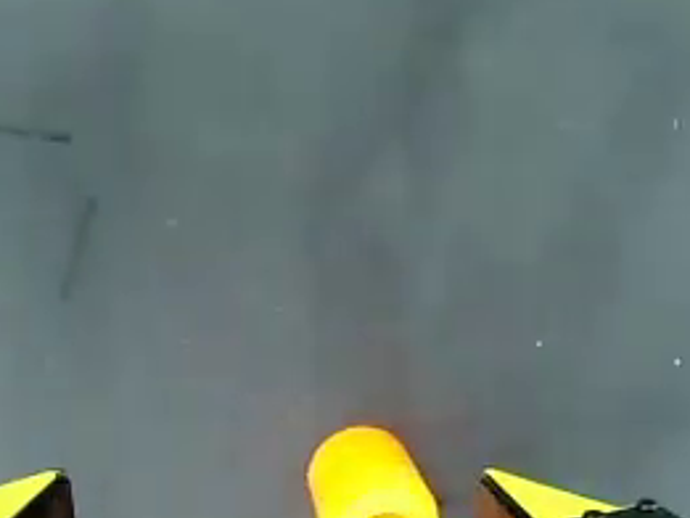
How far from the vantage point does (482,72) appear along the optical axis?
18.0 cm

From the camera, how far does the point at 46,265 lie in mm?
164

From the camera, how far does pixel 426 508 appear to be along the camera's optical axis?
0.116 m

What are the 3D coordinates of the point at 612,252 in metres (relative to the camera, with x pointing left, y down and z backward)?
(-0.092, -0.003, -0.176)

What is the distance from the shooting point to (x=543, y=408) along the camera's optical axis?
0.170 metres

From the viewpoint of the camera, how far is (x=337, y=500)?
0.407 ft

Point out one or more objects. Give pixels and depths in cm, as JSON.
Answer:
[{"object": "dark charcoal cloth", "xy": [352, 67], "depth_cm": 17.7}, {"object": "orange cylinder", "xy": [376, 506], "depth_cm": 11.5}]

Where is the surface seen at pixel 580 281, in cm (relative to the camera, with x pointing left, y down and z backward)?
(-7.8, 0.7, -17.5)

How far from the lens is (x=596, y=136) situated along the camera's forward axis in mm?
180

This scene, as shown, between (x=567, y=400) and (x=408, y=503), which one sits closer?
(x=408, y=503)

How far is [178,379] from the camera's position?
16.3 cm

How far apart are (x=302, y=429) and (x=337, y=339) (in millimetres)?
30

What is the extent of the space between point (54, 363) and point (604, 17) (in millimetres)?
234

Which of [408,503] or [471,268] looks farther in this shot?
[471,268]

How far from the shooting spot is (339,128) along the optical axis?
17.5 cm

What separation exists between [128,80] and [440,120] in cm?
10.5

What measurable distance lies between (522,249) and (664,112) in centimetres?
8.5

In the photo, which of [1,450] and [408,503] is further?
[1,450]
